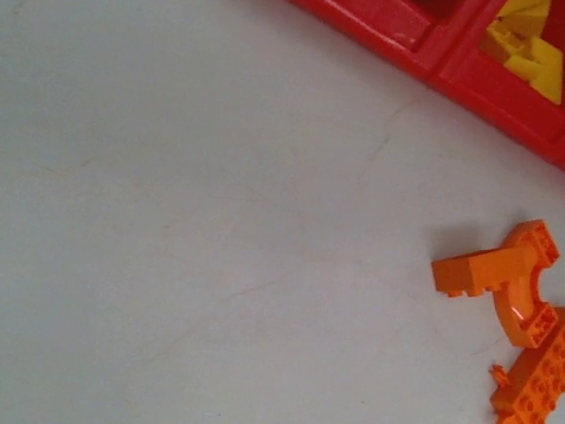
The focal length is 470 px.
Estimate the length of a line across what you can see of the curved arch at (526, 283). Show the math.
Real size: about 8.6 cm
Edges: (525, 347), (527, 222)
Size in pixels = sqrt((527 - 525)^2 + (347 - 222)^2) = 125 px
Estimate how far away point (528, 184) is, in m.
0.343
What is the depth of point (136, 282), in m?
0.206
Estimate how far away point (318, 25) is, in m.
0.261
